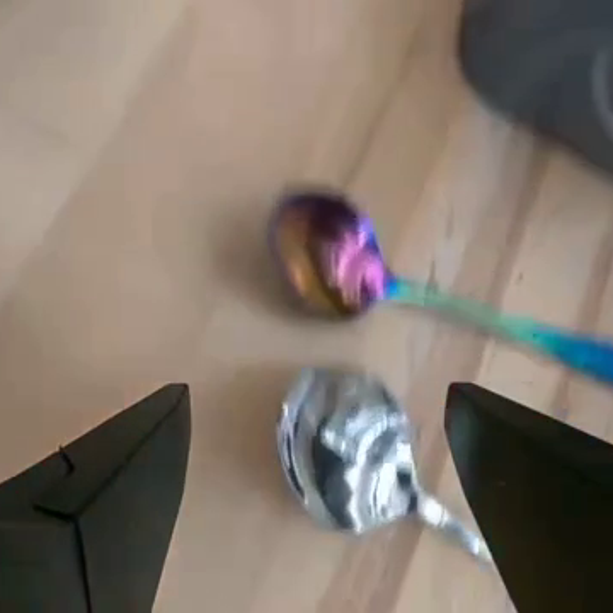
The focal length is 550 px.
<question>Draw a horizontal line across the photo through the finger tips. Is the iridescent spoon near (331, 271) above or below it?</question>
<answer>above</answer>
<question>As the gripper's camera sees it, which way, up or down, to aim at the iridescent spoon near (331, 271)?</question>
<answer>up</answer>
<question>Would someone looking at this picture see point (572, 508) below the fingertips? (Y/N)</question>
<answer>Y</answer>
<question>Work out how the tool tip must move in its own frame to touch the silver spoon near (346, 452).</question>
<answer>1.1 centimetres to the right; 2.9 centimetres down; 2.5 centimetres forward</answer>
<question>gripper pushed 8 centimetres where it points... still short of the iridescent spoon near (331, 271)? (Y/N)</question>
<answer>N</answer>
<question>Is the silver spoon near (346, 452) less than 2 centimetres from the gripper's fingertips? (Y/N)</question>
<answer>N</answer>
